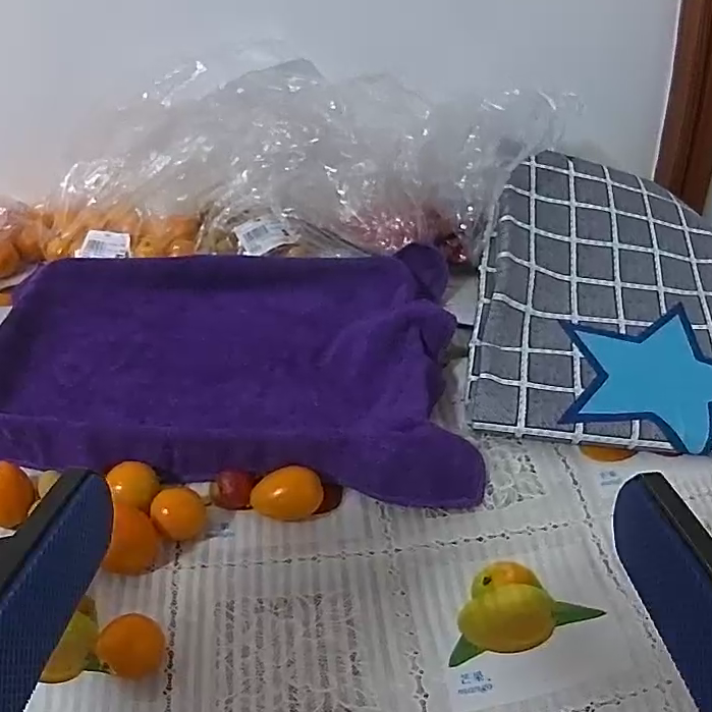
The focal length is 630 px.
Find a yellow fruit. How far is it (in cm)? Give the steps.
Position in the image: (290, 490)
Edge pixels: (251, 494), (323, 494)
Size in pixels = 323 - 251 = 72 px
Physical size ~ 4.2 cm
Depth = focal length * physical size / size in pixels = 630 * 4.2 / 72 = 36.8 cm
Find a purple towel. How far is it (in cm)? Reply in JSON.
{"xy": [200, 367], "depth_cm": 47.0}
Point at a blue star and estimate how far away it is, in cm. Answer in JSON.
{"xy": [658, 376], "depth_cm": 42.5}
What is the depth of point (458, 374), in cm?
47.1
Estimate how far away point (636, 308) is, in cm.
48.7
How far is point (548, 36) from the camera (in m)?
0.625
